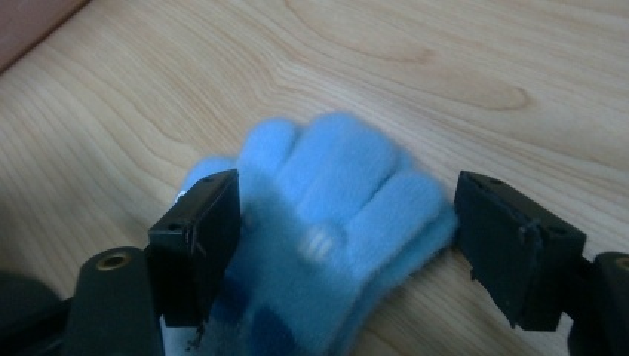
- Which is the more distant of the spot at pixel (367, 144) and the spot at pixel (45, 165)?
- the spot at pixel (45, 165)
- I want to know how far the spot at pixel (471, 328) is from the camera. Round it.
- 4 inches
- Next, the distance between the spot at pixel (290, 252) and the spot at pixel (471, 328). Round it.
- 2 inches
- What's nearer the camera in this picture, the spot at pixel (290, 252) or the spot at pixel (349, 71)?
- the spot at pixel (290, 252)
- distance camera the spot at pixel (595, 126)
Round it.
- 4 inches
